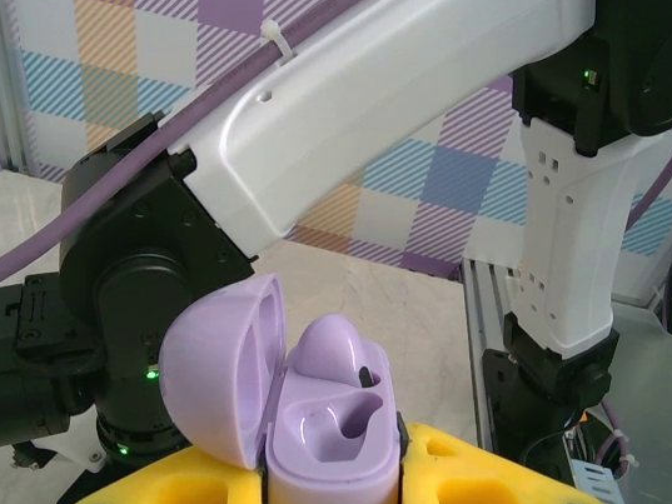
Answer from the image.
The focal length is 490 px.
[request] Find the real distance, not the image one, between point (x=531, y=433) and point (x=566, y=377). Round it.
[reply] 9 centimetres
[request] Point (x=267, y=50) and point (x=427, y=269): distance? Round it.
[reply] 63 centimetres
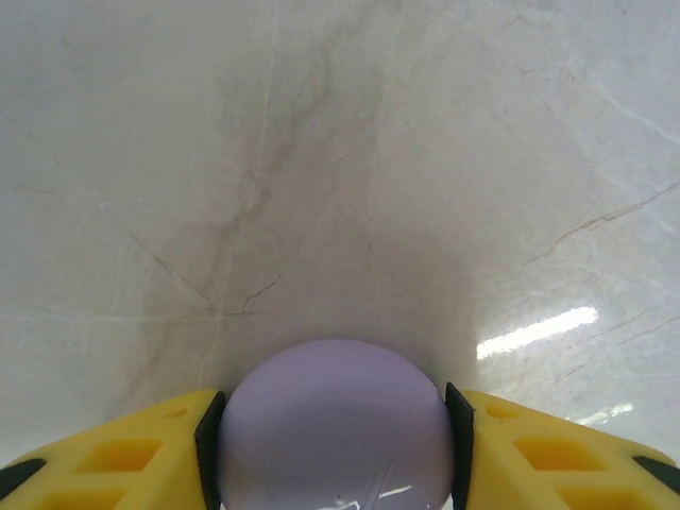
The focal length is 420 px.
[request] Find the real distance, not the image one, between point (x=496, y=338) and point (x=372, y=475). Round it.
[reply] 4 centimetres
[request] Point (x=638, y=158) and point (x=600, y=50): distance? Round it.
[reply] 2 centimetres
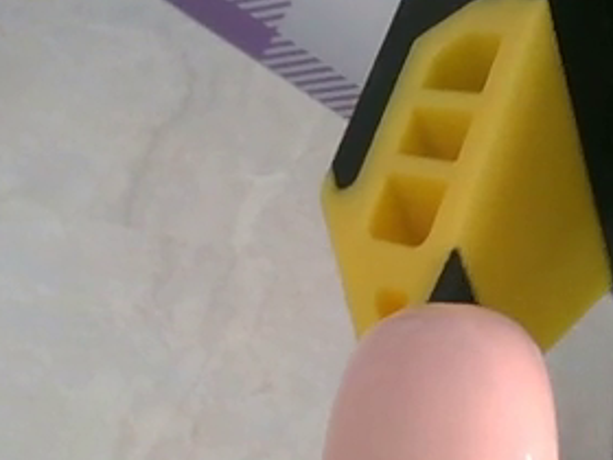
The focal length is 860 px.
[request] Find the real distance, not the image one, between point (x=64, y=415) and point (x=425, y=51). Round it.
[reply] 32 centimetres
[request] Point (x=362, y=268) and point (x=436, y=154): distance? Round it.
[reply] 2 centimetres
